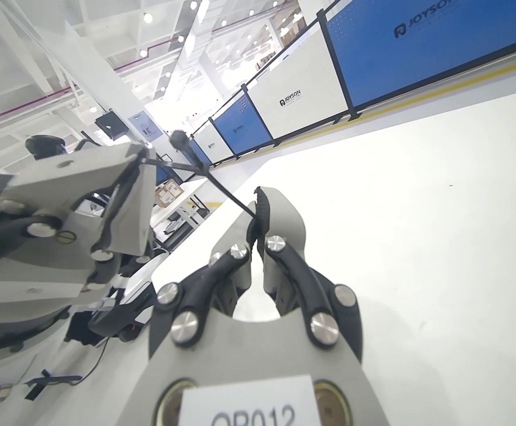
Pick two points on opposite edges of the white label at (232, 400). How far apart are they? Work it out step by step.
Real span ~ 3.1 cm
Opposite edges: (182, 400), (315, 400)
Span in the image = 315 - 182 = 133 px
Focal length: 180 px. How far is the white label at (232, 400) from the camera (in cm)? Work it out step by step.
Distance = focal length * real span / span in the image = 180 * 3.1 / 133 = 4.2 cm
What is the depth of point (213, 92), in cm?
490.2
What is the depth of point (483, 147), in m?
0.238
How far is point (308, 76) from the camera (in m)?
2.051
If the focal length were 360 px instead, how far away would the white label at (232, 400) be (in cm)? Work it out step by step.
Distance = focal length * real span / span in the image = 360 * 3.1 / 133 = 8.4 cm
